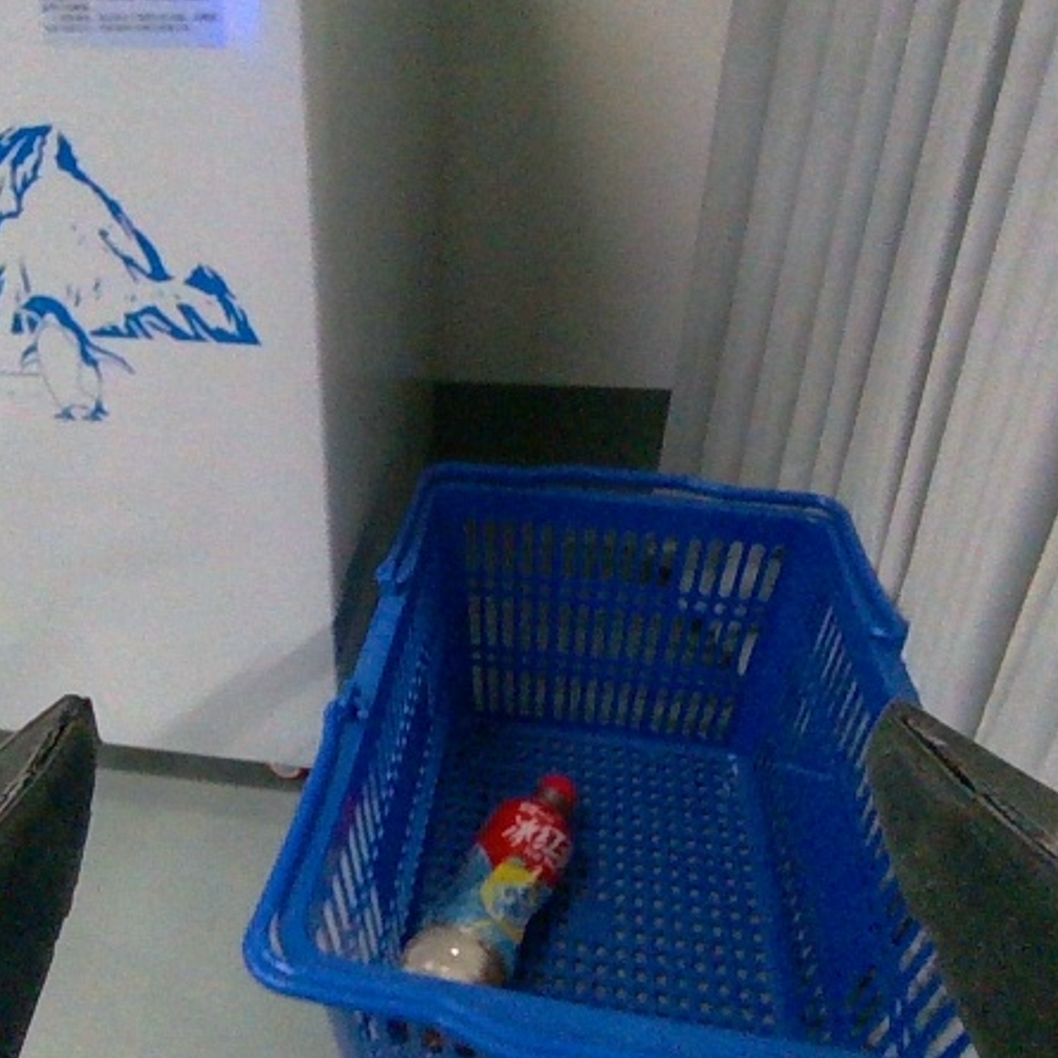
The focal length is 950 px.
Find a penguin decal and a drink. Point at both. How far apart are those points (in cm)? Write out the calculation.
Penguin decal: at (67, 355), depth ≈ 57.0 cm
Drink: at (469, 940), depth ≈ 59.8 cm
Difference in the image plane ≈ 44.0 cm
Depth difference = 59.8 - 57.0 = 2.8 cm
Straight-line distance = sqrt(difference in the image plane^2 + depth difference^2) = sqrt(44.0^2 + 2.8^2) = 44.1 cm
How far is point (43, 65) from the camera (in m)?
0.484
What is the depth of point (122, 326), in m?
0.557
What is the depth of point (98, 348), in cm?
56.6
